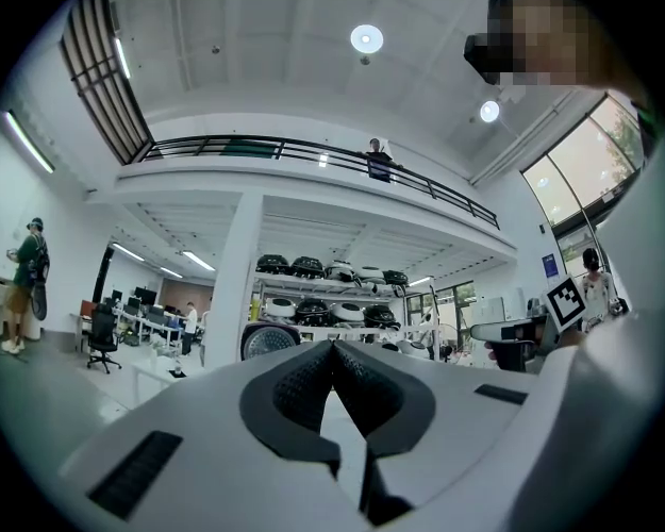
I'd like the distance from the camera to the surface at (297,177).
160 cm.
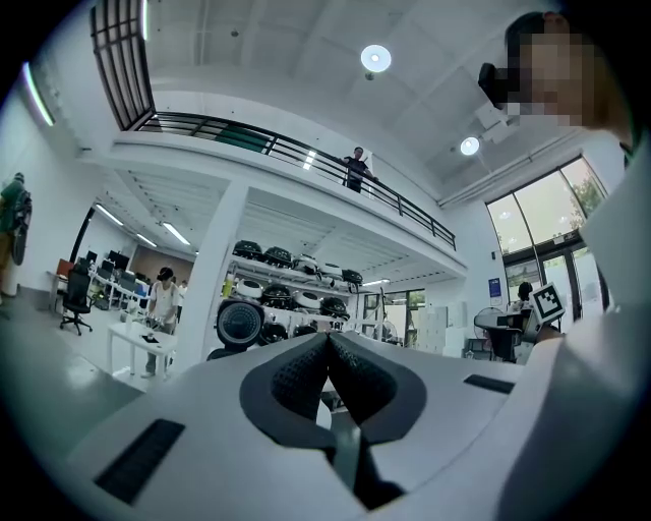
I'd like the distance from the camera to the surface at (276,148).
207 cm.
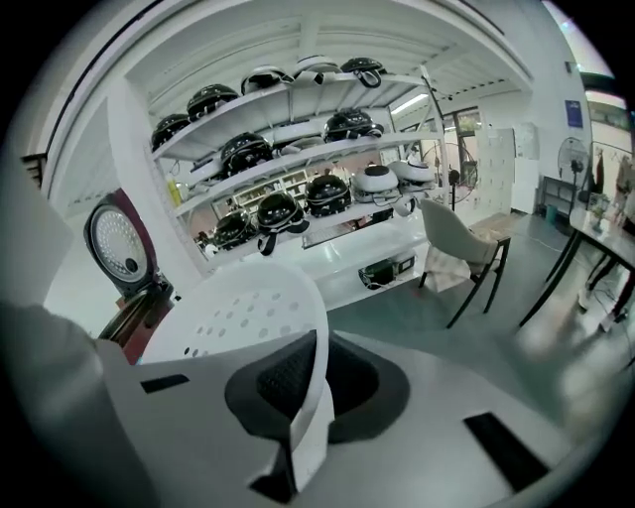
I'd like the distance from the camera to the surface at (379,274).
141 cm.
